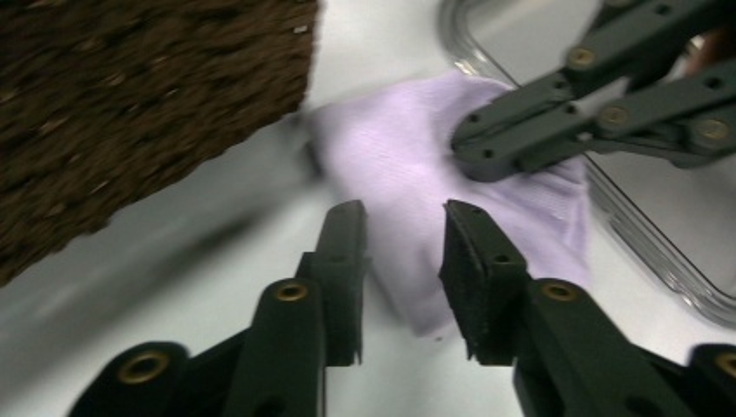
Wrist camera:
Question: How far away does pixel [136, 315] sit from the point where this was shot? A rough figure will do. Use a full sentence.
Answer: Relative to the camera, pixel [136, 315] sits at a depth of 11 cm.

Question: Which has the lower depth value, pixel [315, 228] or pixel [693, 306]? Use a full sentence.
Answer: Of pixel [315, 228] and pixel [693, 306], the one in front from the camera's view is pixel [315, 228].

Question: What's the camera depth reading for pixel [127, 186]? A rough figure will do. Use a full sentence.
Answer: The distance between the lens and pixel [127, 186] is 11 cm.

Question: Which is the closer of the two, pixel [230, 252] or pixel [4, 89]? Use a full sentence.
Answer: Weighing pixel [230, 252] against pixel [4, 89] for camera distance, the nearer is pixel [4, 89].

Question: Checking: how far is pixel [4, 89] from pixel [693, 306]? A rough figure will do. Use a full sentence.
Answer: The straight-line distance between pixel [4, 89] and pixel [693, 306] is 23 cm.

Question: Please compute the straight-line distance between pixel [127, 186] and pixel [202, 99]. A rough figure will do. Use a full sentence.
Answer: The direct distance between pixel [127, 186] and pixel [202, 99] works out to 3 cm.

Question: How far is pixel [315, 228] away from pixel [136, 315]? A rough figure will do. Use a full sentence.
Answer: The distance of pixel [315, 228] from pixel [136, 315] is about 6 cm.

